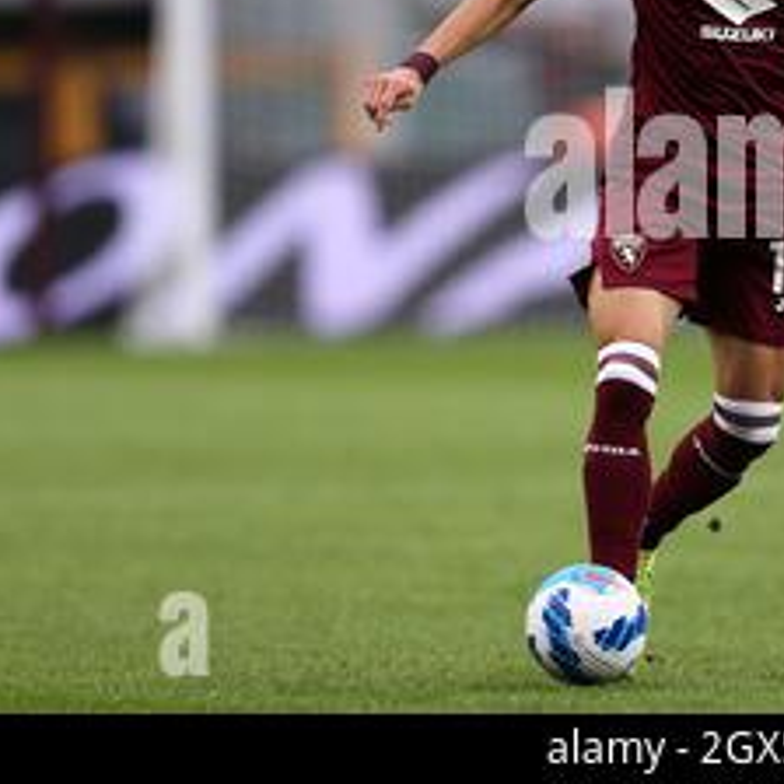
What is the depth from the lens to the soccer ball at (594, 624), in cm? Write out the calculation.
Edges: (524, 624), (649, 624)
Physical span across the view ≈ 28.2 cm
Span in pixels = 649 - 524 = 125 px
Focal length ≈ 7230 px
Depth = focal length · physical span / span in pixels = 7230 · 28.2 / 125 = 1631.1 cm
